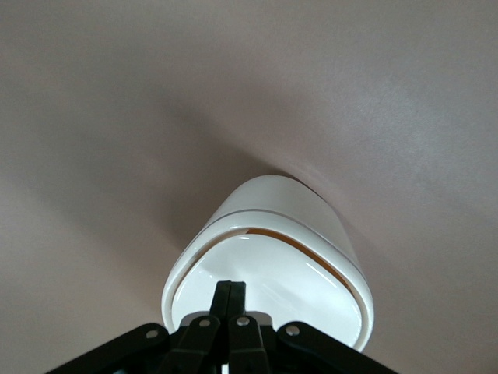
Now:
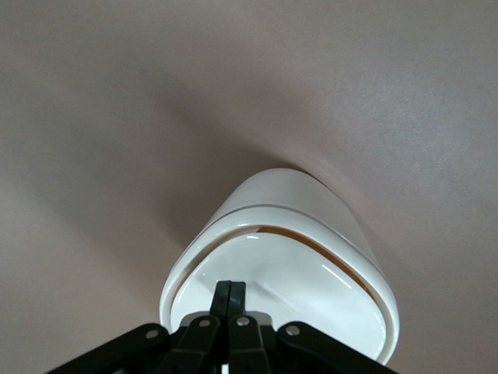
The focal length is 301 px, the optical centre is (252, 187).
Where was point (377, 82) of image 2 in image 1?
[356, 95]
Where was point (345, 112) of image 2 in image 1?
[329, 122]
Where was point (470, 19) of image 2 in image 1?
[436, 37]
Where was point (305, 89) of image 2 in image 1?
[291, 102]
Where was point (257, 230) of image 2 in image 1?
[247, 231]
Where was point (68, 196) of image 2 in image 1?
[73, 205]
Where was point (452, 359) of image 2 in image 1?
[436, 349]
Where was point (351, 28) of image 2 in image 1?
[331, 46]
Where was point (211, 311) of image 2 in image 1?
on the gripper
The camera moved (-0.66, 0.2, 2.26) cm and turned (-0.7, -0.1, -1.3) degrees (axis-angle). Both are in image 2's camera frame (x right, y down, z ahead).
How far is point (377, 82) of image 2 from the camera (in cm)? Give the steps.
Match in image 1: (356, 95)
Lens distortion: small
Corrected for the turn = (356, 95) rotated by (0.7, 0.1, 1.3) degrees = (359, 93)
Parallax in x = 359 - 377 = -18 px
Pixels from centre = 359 - 252 = 107 px
Depth = (focal length * move right - pixels from centre * move ahead) / parallax = (301 * (-0.66) - 107 * 2.26) / (-18) = (-198.66 - 241.82) / (-18) = -440.48 / (-18) = 24.5 cm
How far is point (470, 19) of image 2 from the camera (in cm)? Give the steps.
Match in image 1: (436, 37)
Lens distortion: small
Corrected for the turn = (436, 37) rotated by (0.7, 0.1, 1.3) degrees = (441, 36)
Parallax in x = 441 - 470 = -29 px
Pixels from centre = 441 - 252 = 189 px
Depth = (focal length * move right - pixels from centre * move ahead) / parallax = (301 * (-0.66) - 189 * 2.26) / (-29) = (-198.66 - 427.14) / (-29) = -625.8 / (-29) = 21.6 cm
